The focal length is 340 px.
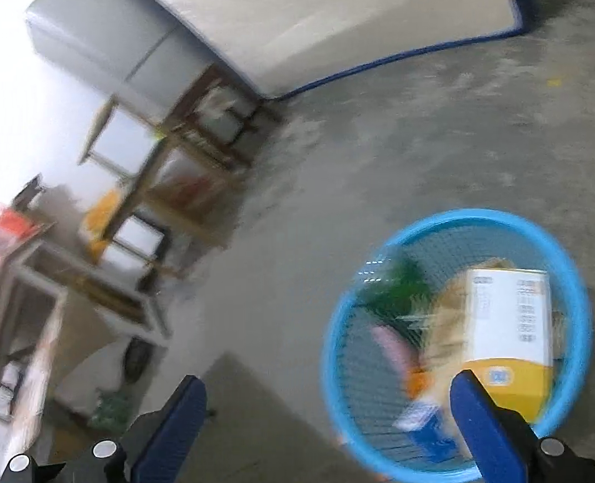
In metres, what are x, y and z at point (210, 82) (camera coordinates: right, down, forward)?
(-0.381, -0.694, 1.335)

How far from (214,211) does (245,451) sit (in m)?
1.153

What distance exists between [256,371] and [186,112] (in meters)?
1.066

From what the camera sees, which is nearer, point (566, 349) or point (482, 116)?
point (566, 349)

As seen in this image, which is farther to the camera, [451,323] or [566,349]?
[451,323]

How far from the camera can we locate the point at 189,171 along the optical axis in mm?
1563

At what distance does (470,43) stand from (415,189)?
603 millimetres

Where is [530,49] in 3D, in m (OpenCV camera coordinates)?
(0.574, -0.527, 0.627)

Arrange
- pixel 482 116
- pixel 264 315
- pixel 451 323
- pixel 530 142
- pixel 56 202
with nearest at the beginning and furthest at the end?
pixel 451 323 → pixel 530 142 → pixel 482 116 → pixel 264 315 → pixel 56 202

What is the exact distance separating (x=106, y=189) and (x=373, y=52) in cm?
190.7

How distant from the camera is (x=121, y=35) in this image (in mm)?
1473

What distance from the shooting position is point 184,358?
3.499 ft

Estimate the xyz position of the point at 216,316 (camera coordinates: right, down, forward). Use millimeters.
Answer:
(-255, 228, 1035)

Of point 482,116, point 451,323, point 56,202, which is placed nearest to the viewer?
point 451,323

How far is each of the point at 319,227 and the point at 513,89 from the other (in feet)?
1.940

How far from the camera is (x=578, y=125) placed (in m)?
0.444

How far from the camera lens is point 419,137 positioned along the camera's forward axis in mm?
763

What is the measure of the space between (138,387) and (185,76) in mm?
1624

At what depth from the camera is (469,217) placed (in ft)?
0.904

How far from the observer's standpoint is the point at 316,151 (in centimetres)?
111.5

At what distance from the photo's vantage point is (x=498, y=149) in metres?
0.563

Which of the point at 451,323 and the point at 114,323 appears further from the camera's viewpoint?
the point at 114,323

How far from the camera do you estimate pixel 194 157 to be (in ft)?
4.346
